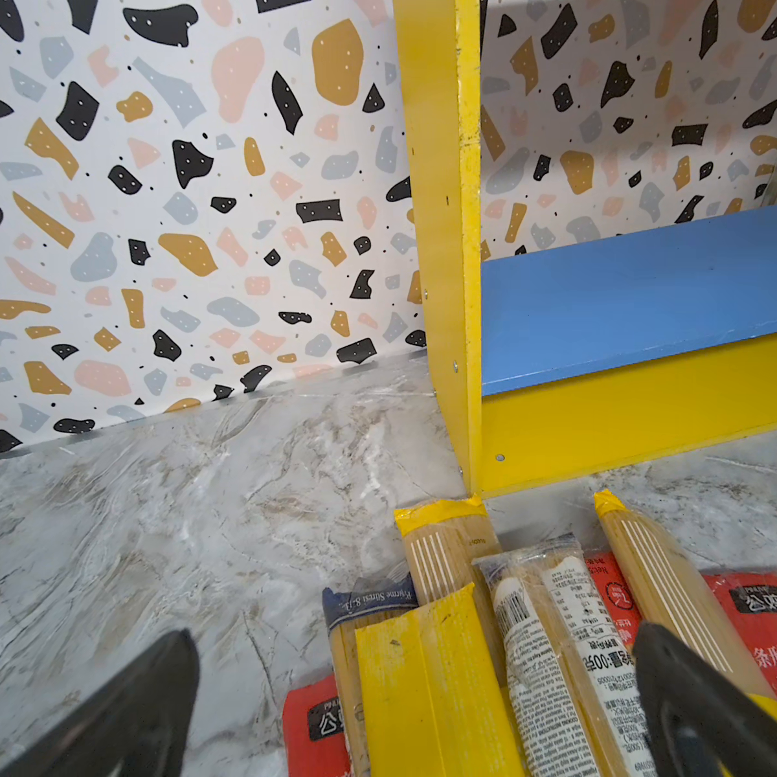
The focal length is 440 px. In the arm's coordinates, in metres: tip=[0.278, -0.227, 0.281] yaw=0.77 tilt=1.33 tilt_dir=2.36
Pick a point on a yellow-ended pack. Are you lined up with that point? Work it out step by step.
Yellow-ended pack: pixel (437, 719)
Where the gripper would land, going straight down: below the picture
Gap right in the picture ≈ -0.001 m
Gap up in the picture ≈ 0.046 m
Picture right, in the arm's axes = (cos(yaw), sin(yaw)) = (cos(0.77), sin(0.77)) = (0.718, 0.696)
Picture up, in the arm's axes = (-sin(yaw), cos(yaw)) = (-0.696, 0.718)
Move = gap right × picture right + gap up × picture up = -0.001 × (0.718, 0.696) + 0.046 × (-0.696, 0.718) = (-0.033, 0.032) m
Goal = tip + move = (0.278, -0.227) + (-0.033, 0.032) = (0.245, -0.195) m
Length of the move = √((-0.033)² + 0.032²) = 0.046 m
Lined up (within 0.02 m)? 0.046 ≥ 0.02, so no
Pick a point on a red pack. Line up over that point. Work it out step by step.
Red pack: pixel (770, 605)
Where the gripper would land, going straight down: below the picture
Gap right in the picture ≈ 0.248 m
Gap up in the picture ≈ 0.116 m
Picture right, in the arm's axes = (cos(yaw), sin(yaw)) = (cos(0.77), sin(0.77)) = (0.718, 0.696)
Picture up, in the arm's axes = (-sin(yaw), cos(yaw)) = (-0.696, 0.718)
Move = gap right × picture right + gap up × picture up = 0.248 × (0.718, 0.696) + 0.116 × (-0.696, 0.718) = (0.097, 0.256) m
Goal = tip + move = (0.278, -0.227) + (0.097, 0.256) = (0.375, 0.029) m
Length of the move = √(0.097² + 0.256²) = 0.274 m
Lined up before the move (within 0.02 m)? 0.274 ≥ 0.02, so no
